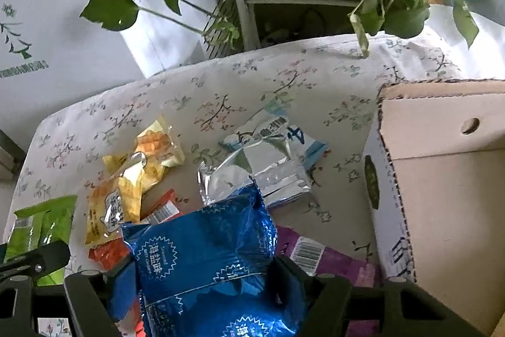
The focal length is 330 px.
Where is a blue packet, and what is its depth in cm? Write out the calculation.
Position in the image: (225, 240)
Opposite edges: (136, 266), (273, 223)
Apparent span = sqrt((273 - 136)^2 + (266 - 223)^2) = 144 px
Physical span: about 5.8 cm
Distance from the camera = focal length * physical span / apparent span = 330 * 5.8 / 144 = 13.3 cm
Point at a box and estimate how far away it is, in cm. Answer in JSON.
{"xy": [466, 161], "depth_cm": 21.2}
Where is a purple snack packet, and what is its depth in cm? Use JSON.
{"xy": [313, 256], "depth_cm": 20.4}
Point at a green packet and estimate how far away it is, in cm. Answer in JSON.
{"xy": [43, 223], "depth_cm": 21.8}
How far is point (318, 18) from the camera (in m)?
0.666
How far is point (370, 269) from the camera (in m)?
0.191
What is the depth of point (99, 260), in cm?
25.5
